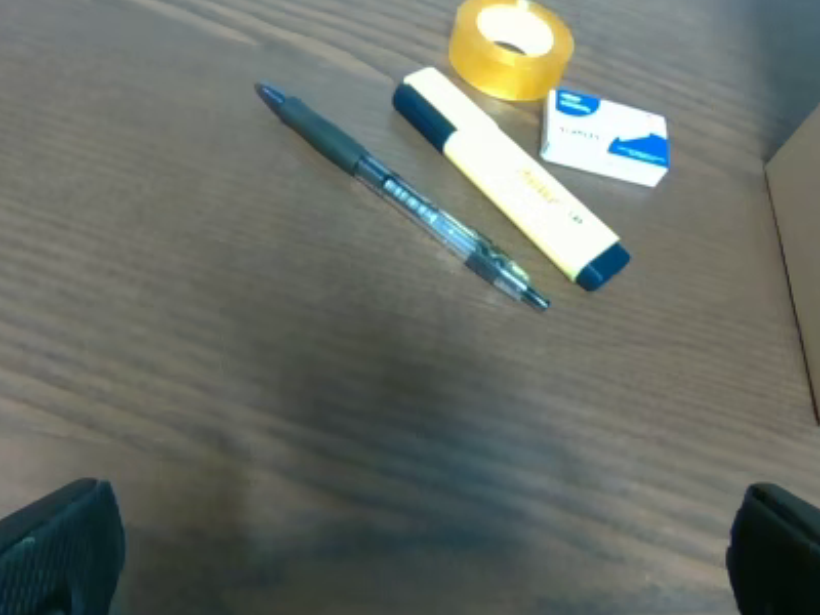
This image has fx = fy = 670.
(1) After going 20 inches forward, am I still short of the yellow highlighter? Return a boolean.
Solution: False
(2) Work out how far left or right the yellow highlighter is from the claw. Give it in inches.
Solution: right by 1.8
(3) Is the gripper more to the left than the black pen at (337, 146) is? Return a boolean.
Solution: False
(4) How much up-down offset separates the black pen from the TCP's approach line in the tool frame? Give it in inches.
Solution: up by 0.3
